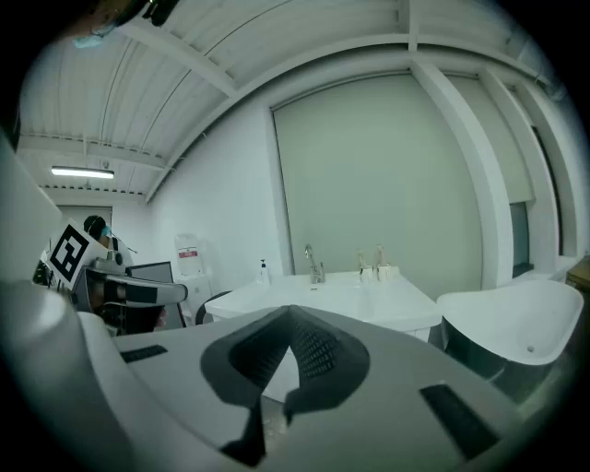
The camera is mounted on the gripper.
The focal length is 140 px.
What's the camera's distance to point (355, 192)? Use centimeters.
About 93.4 cm.

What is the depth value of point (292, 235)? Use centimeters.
About 113.6 cm.

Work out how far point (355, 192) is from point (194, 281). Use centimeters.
About 168.2 cm.

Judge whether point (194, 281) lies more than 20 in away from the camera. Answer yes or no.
Yes.

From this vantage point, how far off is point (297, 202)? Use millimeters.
About 1116 mm.

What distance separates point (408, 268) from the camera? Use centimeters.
About 78.9 cm.

